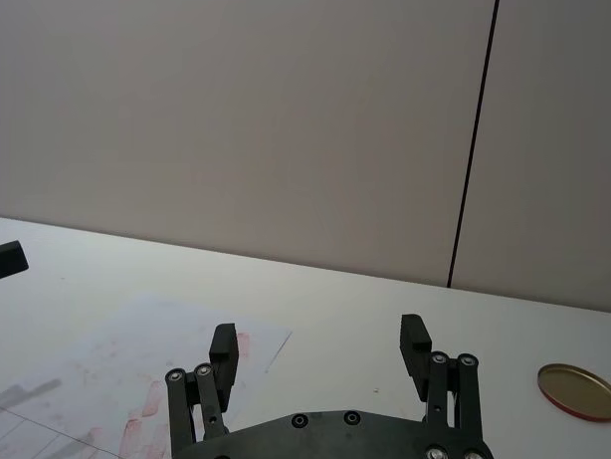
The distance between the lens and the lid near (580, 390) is 13.8 inches.
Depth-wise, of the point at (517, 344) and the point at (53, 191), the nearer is the point at (517, 344).
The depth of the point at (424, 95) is 16.9 inches.
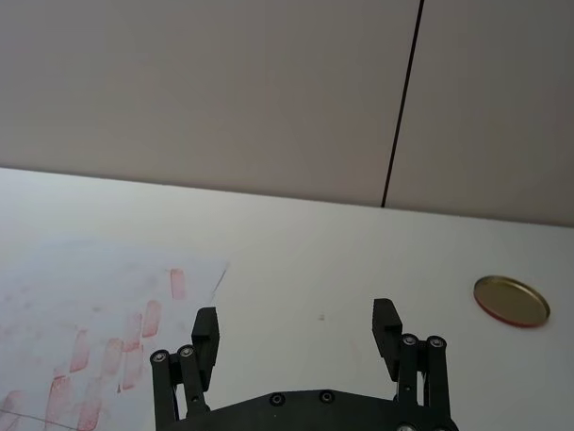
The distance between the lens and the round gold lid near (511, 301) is 14.0 inches.
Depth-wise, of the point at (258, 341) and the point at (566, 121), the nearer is the point at (258, 341).
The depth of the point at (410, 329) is 13.0 inches.
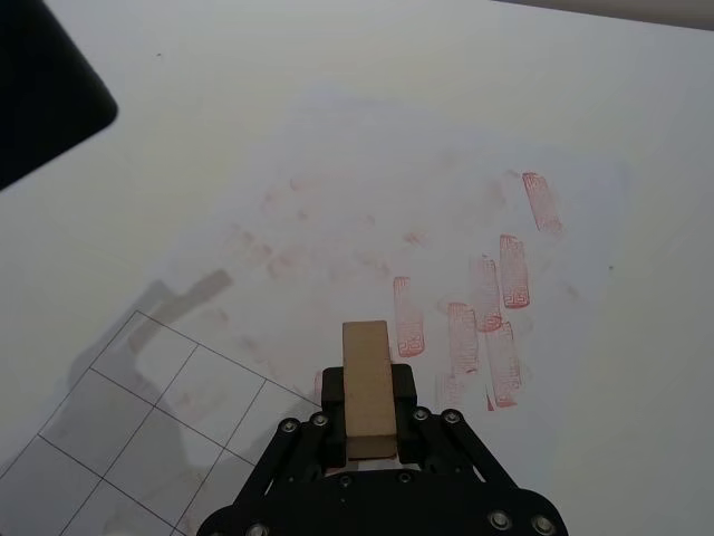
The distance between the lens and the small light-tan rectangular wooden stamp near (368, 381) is 6.3 inches.
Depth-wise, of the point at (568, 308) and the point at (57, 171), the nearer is the point at (568, 308).
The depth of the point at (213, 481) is 7.6 inches.
